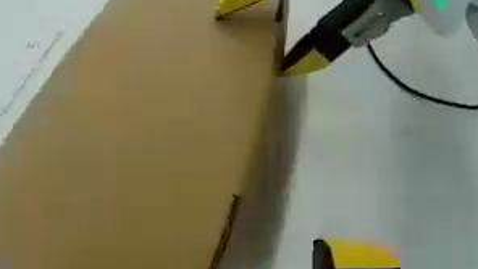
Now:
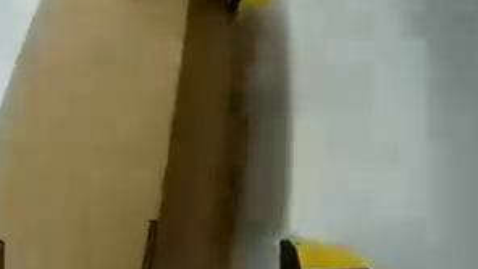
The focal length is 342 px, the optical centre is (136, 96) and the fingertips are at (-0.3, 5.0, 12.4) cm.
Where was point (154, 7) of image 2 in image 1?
[248, 48]
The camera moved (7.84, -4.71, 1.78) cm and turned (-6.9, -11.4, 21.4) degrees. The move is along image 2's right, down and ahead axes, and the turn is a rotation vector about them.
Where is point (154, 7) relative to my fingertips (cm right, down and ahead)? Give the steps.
Match in image 1: (248, 48)
Lens distortion: small
With the camera's turn undone = (248, 48) rotated by (6.9, 11.4, -21.4) degrees = (296, -56)
Parallax in x = 296 - 154 = 142 px
Pixels from centre = 296 - 136 = 160 px
Depth = (focal length * move right - pixels from centre * move ahead) / parallax = (342 * 7.84 - 160 * 1.78) / 142 = (2681.28 - 284.8) / 142 = 2396.48 / 142 = 16.9 cm
Right of the camera = (x - centre x) * depth / focal length = (154 - 136) * 16.9 / 342 = 0.9 cm
Down from the camera = (y - centre y) * depth / focal length = (7 - 96) * 16.9 / 342 = -4.4 cm
From the fingertips = (right, down, depth) - fingertips = (0.9, -4.4, 16.9) - (-0.3, 5.0, 12.4) = (1.2, -9.4, 4.5) cm
Is that point where the fingertips would close? no
